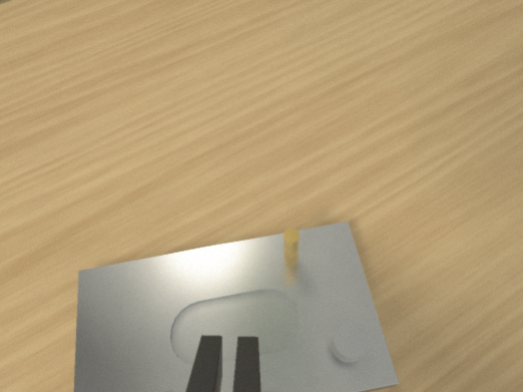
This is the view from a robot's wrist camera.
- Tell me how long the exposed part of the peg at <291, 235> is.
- 1.5 inches.
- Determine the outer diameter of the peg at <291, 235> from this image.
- 0.4 inches.
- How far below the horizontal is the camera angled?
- 58°.
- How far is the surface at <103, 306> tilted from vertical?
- 90°.
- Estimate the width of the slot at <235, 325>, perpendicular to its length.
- 1.6 inches.
